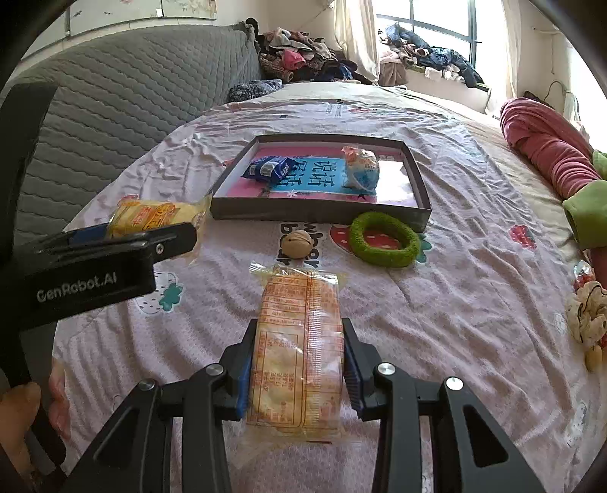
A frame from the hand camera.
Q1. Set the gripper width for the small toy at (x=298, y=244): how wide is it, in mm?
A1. Best guess: 34 mm.

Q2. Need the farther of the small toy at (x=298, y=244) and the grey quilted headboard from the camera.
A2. The grey quilted headboard, by depth.

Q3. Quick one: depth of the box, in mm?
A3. That's 288 mm.

